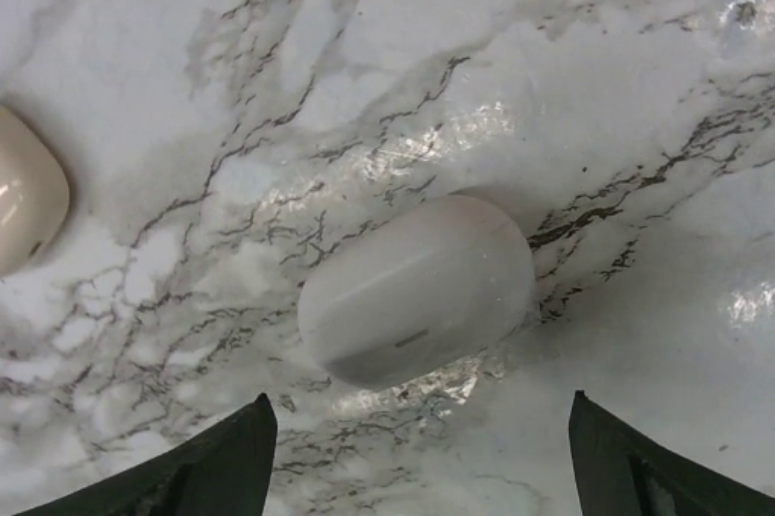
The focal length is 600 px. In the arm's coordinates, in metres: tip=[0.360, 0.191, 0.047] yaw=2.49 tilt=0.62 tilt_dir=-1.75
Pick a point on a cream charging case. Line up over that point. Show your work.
Cream charging case: at (11, 184)
Where the gripper would land: (456, 373)
Offset right in the picture ≈ -0.127 m
Offset up in the picture ≈ 0.055 m
Picture right, in the arm's axes = (cos(yaw), sin(yaw)) = (cos(2.49), sin(2.49)) = (-0.795, 0.606)
Picture up, in the arm's axes = (-sin(yaw), cos(yaw)) = (-0.606, -0.795)
Move = offset right · picture right + offset up · picture up = -0.127 · (-0.795, 0.606) + 0.055 · (-0.606, -0.795) = (0.068, -0.121) m
Goal = tip + move = (0.360, 0.191) + (0.068, -0.121) = (0.428, 0.070) m
Length of the move = √(0.068² + (-0.121)²) = 0.139 m
Lined up already (within 0.02 m)? 0.139 ≥ 0.02, so no
